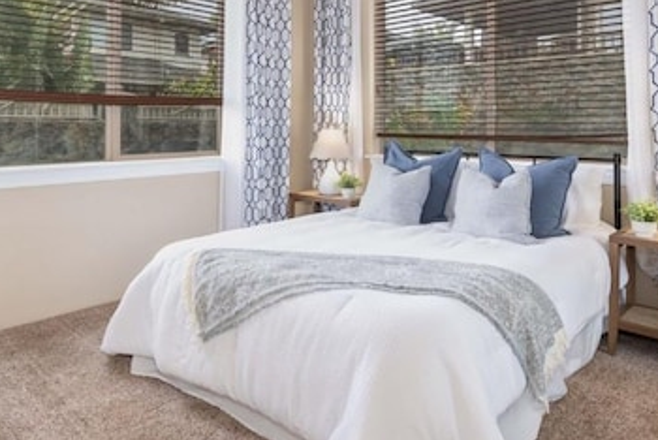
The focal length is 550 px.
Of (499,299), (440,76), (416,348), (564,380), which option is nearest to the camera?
(416,348)

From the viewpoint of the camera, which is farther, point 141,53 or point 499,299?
point 141,53

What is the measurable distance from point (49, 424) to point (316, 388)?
3.62 feet

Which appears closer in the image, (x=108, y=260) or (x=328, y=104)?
(x=108, y=260)

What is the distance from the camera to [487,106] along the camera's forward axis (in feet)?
12.2

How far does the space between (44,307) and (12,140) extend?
3.30 feet

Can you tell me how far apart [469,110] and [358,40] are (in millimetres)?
1060

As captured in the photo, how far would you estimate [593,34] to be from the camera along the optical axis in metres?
3.25

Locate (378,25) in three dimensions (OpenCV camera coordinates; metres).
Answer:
(0.39, -1.57, 4.24)

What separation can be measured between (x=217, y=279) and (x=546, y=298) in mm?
1304

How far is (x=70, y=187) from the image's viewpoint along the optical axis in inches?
128

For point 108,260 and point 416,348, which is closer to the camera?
point 416,348

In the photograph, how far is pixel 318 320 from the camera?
1.92 m

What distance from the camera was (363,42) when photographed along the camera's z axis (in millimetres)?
4293

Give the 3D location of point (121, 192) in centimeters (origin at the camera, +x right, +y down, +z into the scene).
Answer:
(-137, -19, 352)

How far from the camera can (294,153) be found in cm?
468

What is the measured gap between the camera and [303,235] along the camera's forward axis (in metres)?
2.80

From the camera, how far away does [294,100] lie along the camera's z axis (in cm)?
459

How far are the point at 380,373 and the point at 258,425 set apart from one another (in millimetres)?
697

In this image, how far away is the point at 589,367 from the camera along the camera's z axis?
2.77m

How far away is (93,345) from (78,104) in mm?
1432

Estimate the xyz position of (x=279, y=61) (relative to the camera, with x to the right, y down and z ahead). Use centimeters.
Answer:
(-39, -125, 412)

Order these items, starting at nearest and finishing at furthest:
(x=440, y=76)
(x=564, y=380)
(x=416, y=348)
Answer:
(x=416, y=348), (x=564, y=380), (x=440, y=76)
